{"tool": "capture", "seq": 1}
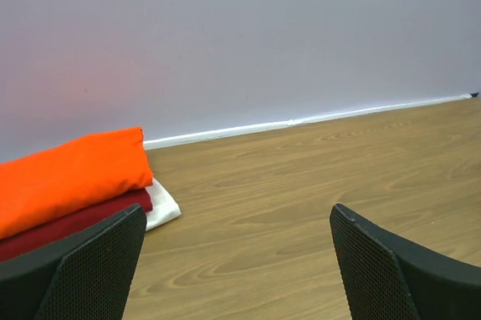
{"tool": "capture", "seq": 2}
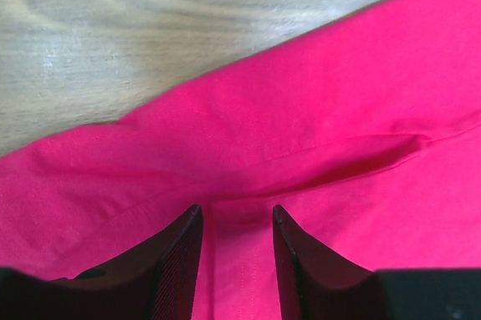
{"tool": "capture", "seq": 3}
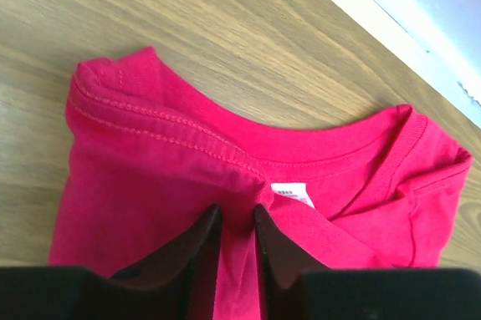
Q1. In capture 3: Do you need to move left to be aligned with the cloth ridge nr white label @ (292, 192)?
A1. no

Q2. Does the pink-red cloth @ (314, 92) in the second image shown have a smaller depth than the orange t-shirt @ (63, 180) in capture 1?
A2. yes

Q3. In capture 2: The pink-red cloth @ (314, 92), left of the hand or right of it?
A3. right

